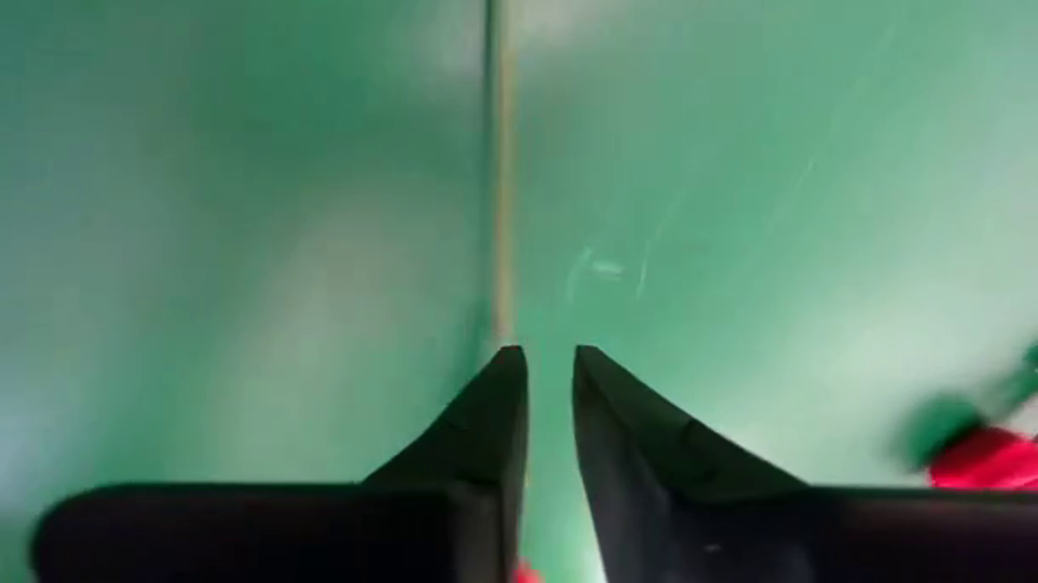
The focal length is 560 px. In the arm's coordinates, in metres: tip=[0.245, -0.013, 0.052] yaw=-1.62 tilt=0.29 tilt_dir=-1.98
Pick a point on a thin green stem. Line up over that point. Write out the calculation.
Thin green stem: at (503, 171)
Spot straight below the gripper: (482, 258)
Offset right in the image ≈ 0.006 m
Offset up in the image ≈ 0.024 m
Image right, in the arm's axes = (cos(yaw), sin(yaw)) = (cos(-1.62), sin(-1.62)) = (-0.049, -0.999)
Image up, in the arm's axes = (-sin(yaw), cos(yaw)) = (0.999, -0.049)
Move = offset right × image right + offset up × image up = 0.006 × (-0.049, -0.999) + 0.024 × (0.999, -0.049) = (0.024, -0.007) m
Goal = tip + move = (0.245, -0.013) + (0.024, -0.007) = (0.269, -0.020) m
Distance to move = √(0.024² + (-0.007)²) = 0.025 m
Already lined up (within 0.02 m)? 0.025 ≥ 0.02, so no
